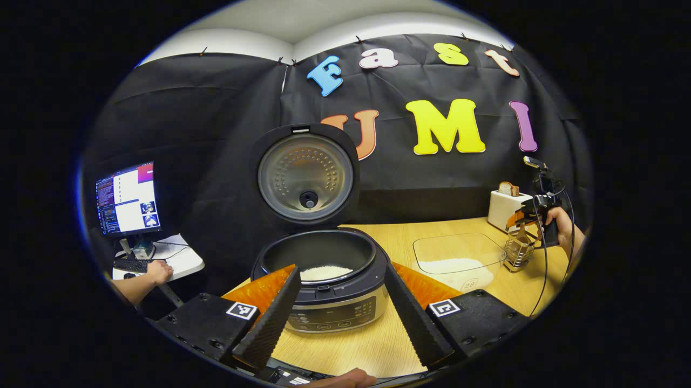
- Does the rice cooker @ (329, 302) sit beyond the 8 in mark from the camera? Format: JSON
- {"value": false}
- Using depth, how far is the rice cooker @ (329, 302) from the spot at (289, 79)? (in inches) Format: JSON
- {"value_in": 48.8}
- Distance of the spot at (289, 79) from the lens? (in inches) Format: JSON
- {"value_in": 32.4}
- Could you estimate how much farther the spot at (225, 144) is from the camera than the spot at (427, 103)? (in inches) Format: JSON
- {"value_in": 5.1}
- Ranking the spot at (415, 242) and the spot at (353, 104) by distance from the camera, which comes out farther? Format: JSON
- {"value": "spot at (353, 104)"}
